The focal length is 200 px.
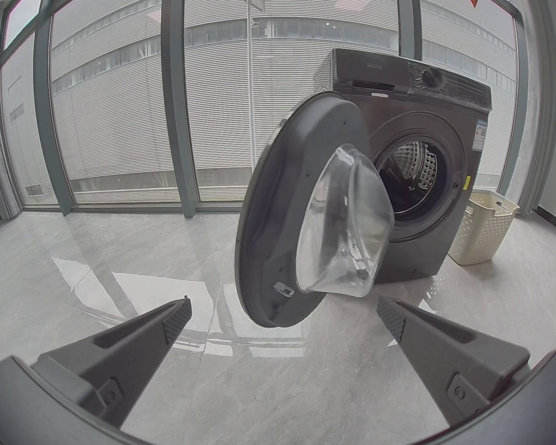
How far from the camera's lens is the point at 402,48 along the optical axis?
844 millimetres

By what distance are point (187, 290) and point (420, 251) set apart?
98.0 centimetres

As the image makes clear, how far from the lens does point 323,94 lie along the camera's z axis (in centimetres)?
24.6

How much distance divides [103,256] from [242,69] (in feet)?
4.62

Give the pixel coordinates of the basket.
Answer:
(482,225)

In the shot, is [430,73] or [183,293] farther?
[183,293]

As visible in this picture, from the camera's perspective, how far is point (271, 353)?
585mm

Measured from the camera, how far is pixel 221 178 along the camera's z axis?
136.4 centimetres

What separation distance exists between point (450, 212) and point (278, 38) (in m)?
1.28

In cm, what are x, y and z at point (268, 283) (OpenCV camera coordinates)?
(-1.2, 7.5, 24.2)

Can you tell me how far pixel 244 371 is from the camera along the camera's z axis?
531mm

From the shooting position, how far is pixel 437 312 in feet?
2.09

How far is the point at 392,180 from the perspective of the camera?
77.9 cm

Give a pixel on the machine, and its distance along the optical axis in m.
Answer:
(440, 176), 0.574 m

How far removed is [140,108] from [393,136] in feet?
5.02

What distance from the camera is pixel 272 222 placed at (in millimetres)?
219

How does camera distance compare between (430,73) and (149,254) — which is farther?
(149,254)

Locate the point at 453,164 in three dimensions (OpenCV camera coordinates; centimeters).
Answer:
(59.9, -18.0, 51.5)

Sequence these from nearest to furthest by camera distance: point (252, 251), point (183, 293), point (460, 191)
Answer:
1. point (252, 251)
2. point (460, 191)
3. point (183, 293)
